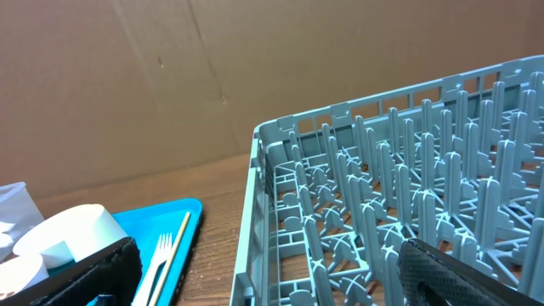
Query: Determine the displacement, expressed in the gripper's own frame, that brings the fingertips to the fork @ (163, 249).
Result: Left 0.158 m, then down 0.227 m, then forward 0.235 m
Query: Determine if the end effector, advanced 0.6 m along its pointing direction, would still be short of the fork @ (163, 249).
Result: No
